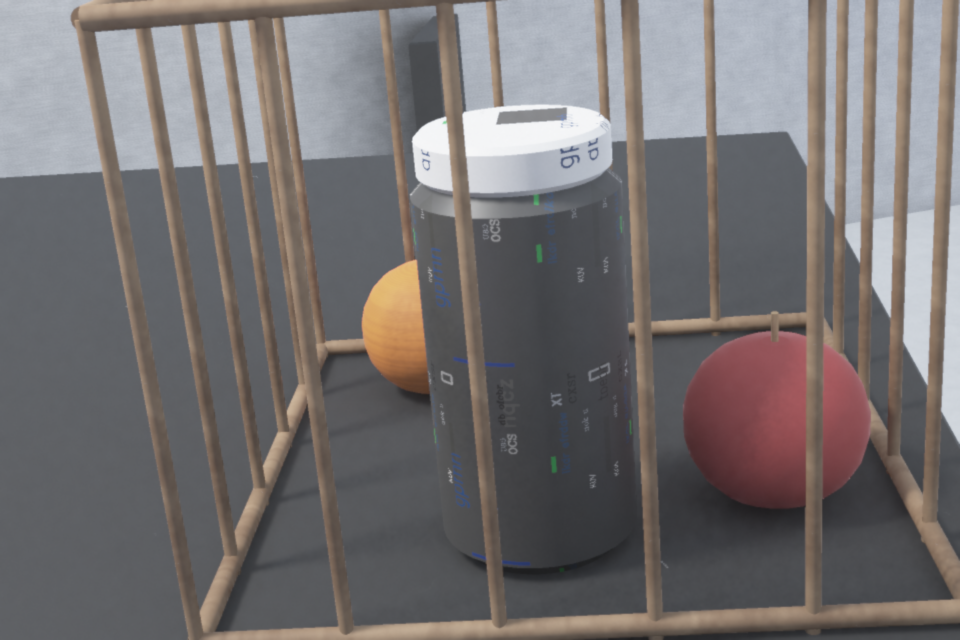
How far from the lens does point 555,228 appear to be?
1.280 ft

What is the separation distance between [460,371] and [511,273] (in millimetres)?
39

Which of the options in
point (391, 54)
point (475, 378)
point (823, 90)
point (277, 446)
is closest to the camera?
point (823, 90)

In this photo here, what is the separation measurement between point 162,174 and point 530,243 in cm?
11.3

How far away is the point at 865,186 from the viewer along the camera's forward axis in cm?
49.1

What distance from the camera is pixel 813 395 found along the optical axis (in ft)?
1.198

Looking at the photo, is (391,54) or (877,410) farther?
(391,54)

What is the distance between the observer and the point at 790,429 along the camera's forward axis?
0.431 m

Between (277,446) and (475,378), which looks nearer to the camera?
(475,378)

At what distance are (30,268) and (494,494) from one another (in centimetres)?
51.7

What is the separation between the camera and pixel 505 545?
428 millimetres

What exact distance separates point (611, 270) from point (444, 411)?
0.231ft

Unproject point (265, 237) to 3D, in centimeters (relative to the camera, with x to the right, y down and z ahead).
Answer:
(-13.4, -5.1, 83.1)

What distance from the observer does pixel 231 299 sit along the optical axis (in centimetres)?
46.7

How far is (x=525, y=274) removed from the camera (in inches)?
15.48

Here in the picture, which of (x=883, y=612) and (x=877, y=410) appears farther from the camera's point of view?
(x=877, y=410)

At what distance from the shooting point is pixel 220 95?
3.217m

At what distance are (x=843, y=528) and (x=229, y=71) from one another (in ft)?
0.886

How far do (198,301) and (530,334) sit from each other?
367mm

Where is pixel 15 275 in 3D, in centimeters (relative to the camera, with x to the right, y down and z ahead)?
(-27.8, -2.7, 79.9)

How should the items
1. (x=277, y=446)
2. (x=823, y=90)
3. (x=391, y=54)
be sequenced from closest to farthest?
(x=823, y=90)
(x=277, y=446)
(x=391, y=54)

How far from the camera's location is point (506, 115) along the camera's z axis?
16.73 inches

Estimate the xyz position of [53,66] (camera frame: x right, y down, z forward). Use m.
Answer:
(-0.989, -0.588, 3.091)
